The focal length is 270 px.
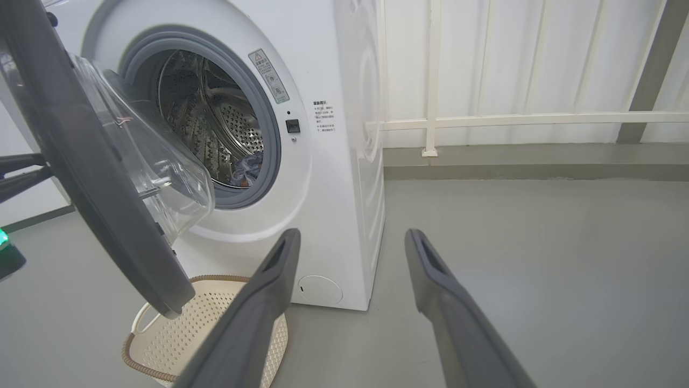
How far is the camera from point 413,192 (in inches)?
43.42

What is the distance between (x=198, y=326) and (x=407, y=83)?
3.665 feet

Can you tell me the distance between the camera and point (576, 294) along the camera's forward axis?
0.587 metres

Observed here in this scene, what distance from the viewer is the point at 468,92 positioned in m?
1.096

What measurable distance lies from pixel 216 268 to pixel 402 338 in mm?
453

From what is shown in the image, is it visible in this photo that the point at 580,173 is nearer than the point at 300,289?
No

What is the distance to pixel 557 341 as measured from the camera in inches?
19.75

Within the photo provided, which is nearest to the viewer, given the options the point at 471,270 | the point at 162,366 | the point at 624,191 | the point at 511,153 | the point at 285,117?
the point at 285,117

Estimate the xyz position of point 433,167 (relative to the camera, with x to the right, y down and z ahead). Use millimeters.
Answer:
(399, -103, 1168)

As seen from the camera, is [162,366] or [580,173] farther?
[580,173]

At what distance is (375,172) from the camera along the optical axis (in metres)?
0.669

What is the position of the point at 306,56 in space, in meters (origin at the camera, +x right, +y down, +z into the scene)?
(-0.048, -0.181, 0.356)

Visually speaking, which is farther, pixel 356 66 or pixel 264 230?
pixel 264 230

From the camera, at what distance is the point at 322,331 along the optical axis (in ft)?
1.936

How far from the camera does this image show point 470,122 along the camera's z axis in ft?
3.708

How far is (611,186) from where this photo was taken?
0.960 metres

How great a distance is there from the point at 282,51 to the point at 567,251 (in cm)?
85.5

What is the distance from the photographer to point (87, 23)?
0.395m

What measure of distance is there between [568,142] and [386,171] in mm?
810

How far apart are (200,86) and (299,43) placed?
1.419ft

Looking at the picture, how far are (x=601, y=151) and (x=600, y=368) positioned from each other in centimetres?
100.5

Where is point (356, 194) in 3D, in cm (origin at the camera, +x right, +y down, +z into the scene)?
(2.4, 0.5, 46.0)

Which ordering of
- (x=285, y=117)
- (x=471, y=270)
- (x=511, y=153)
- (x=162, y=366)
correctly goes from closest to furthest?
(x=285, y=117) < (x=162, y=366) < (x=471, y=270) < (x=511, y=153)
